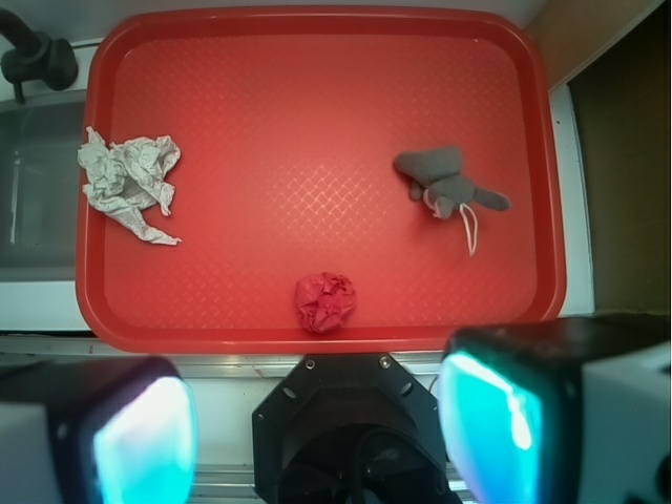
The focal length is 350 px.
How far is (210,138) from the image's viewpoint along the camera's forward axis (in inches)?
11.65

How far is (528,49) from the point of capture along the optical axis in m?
0.297

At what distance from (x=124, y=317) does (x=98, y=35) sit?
0.269 m

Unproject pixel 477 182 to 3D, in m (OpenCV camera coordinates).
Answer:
(0.137, -0.065, 0.295)

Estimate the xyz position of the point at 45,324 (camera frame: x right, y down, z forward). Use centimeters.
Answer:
(-23.9, 5.9, 28.6)

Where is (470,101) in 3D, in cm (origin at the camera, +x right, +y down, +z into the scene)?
(13.6, -13.9, 30.2)

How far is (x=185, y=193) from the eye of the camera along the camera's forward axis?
0.291 meters

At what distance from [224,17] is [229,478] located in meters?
0.397

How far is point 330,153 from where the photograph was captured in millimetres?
296

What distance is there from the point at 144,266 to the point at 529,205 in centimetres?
33.4

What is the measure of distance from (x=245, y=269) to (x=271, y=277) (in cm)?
2.3

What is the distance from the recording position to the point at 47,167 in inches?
12.24

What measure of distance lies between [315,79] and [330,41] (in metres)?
0.040

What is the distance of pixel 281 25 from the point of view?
0.992ft

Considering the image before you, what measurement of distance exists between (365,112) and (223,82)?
0.129 m

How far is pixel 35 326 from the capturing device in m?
0.285

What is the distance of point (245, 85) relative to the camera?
30.1 cm

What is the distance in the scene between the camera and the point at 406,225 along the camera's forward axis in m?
0.291
